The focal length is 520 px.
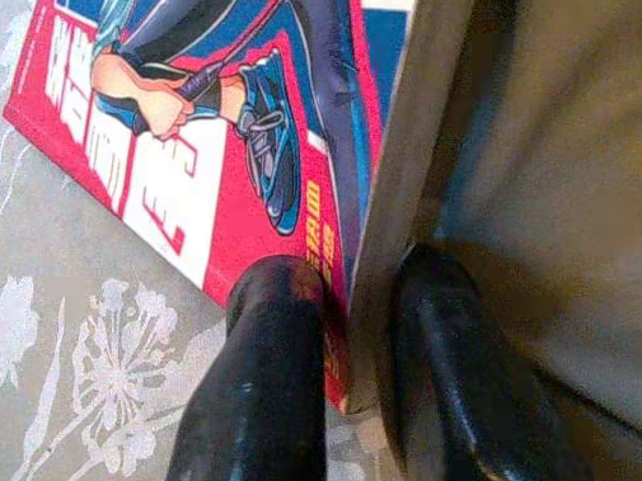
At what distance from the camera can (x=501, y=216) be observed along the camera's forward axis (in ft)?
0.290

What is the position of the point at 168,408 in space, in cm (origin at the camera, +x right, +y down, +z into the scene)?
(-3.8, 4.2, 12.7)

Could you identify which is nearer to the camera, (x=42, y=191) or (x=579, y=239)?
(x=579, y=239)

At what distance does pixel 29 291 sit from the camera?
182mm

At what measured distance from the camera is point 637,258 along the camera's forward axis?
0.074 metres

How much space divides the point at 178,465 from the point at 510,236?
0.062 metres

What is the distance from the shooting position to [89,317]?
0.502 feet

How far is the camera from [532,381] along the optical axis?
0.067 meters

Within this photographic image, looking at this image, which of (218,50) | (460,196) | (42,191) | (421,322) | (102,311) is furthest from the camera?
(42,191)

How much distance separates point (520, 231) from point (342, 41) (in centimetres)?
4.4

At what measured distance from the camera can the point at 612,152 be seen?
0.242 ft

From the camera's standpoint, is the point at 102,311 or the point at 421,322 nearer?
the point at 421,322

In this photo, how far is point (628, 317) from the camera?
0.074 m

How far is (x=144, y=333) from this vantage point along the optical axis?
0.134 m

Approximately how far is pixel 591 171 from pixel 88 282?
5.42 inches

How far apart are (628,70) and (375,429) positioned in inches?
2.86

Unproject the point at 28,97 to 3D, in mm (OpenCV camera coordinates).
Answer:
(-121, -59, 216)

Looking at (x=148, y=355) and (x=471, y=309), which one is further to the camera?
(x=148, y=355)

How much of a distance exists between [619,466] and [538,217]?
4.1 centimetres

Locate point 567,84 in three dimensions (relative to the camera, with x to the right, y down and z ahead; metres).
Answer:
(0.040, -0.025, 0.080)

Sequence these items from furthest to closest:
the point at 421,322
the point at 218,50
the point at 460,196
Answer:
the point at 218,50
the point at 460,196
the point at 421,322

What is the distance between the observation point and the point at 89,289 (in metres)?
0.154

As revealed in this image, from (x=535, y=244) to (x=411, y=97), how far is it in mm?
31
